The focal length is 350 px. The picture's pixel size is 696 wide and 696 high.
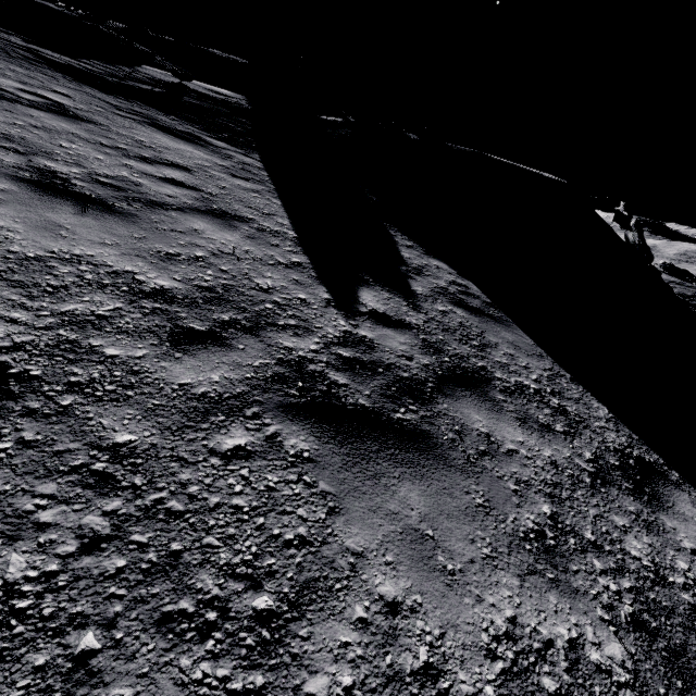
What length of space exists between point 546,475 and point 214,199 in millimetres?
5849

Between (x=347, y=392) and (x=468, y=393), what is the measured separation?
1490mm

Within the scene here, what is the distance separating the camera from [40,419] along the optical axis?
5.89 feet

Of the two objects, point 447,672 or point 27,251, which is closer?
point 447,672

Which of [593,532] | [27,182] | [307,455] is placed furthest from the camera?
[27,182]

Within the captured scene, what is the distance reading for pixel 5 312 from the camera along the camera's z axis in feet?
7.39

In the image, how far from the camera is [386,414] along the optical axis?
9.45 feet

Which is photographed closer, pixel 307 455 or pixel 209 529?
pixel 209 529

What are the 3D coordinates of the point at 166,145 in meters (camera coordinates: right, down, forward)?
(-3.79, -4.25, 7.29)

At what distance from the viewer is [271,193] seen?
23.8 ft

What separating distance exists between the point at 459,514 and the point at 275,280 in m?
3.07

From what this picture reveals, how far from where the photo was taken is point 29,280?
258 centimetres

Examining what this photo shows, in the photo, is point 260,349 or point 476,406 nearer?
point 260,349

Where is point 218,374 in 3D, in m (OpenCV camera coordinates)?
(-0.94, 0.19, 2.52)

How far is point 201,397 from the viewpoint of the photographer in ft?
7.55

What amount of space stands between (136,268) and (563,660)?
13.7 feet

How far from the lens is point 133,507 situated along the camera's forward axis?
1.63m

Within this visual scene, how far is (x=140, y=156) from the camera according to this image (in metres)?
6.05

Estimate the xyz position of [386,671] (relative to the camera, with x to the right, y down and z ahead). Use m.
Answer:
(0.17, 1.39, 1.50)

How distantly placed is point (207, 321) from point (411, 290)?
11.4 feet

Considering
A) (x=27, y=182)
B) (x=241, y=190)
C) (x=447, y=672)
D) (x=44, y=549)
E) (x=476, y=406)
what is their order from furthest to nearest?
(x=241, y=190), (x=27, y=182), (x=476, y=406), (x=447, y=672), (x=44, y=549)

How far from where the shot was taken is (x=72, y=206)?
148 inches

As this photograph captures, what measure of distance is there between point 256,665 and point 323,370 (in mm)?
1984
